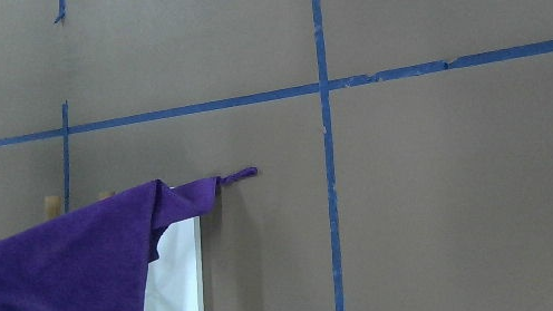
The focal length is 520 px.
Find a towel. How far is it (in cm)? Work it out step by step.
Position in the image: (74, 270)
Endpoints: (102, 199), (143, 304)
Span in pixels = √((143 − 102)² + (304 − 199)²) = 113 px
Physical span ≈ 11.4 cm
Depth = focal length × physical span / span in pixels = 520 × 11.4 / 113 = 52.5 cm
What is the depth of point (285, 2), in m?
0.556
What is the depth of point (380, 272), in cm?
48.8
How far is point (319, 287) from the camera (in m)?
0.516
